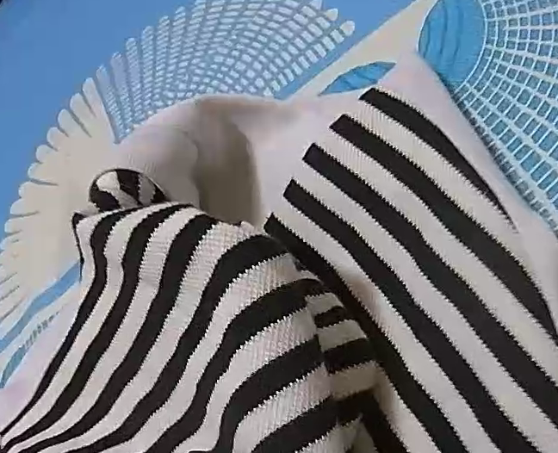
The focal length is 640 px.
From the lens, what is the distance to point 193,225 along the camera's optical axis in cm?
18.4

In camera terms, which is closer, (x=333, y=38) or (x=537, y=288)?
(x=537, y=288)

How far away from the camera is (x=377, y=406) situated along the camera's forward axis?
0.20 m

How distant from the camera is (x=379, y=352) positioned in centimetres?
20.4

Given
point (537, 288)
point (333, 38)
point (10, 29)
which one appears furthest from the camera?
point (10, 29)

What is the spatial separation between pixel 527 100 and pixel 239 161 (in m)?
0.12

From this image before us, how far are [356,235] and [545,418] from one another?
0.09 m

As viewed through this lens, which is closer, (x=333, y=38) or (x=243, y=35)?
(x=333, y=38)

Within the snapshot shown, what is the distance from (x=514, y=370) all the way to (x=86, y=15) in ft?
1.39

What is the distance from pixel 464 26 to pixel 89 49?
28.9 centimetres

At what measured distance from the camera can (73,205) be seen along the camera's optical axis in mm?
371

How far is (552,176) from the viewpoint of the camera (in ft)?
0.68

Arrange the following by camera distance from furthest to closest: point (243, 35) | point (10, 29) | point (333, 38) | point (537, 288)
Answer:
point (10, 29), point (243, 35), point (333, 38), point (537, 288)

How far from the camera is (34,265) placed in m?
0.37

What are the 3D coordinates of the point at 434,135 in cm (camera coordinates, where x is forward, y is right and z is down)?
(21.8, 5.3, -3.2)

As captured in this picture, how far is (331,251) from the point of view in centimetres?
22.5

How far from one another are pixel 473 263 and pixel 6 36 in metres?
0.53

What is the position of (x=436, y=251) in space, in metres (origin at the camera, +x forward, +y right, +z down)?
(0.206, 0.051, 0.007)

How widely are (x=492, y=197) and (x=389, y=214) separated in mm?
36

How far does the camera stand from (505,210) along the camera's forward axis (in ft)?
0.65

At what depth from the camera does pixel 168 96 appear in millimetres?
358

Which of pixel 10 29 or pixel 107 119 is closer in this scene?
pixel 107 119

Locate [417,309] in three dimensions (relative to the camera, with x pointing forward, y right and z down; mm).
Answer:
(203, 44, 26)
